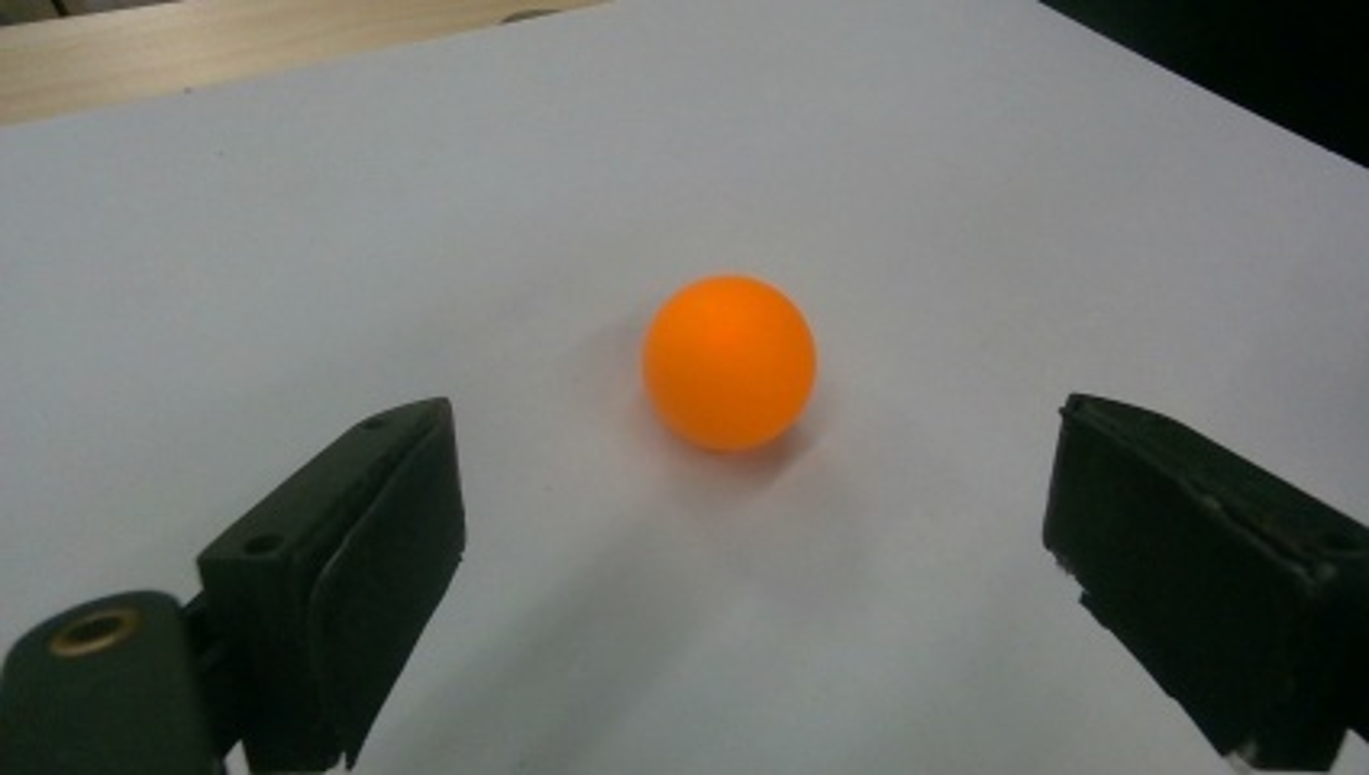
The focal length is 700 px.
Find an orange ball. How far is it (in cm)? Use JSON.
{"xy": [728, 360], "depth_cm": 14.7}
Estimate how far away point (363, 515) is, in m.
0.07
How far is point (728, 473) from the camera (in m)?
0.17
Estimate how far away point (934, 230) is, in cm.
24.0
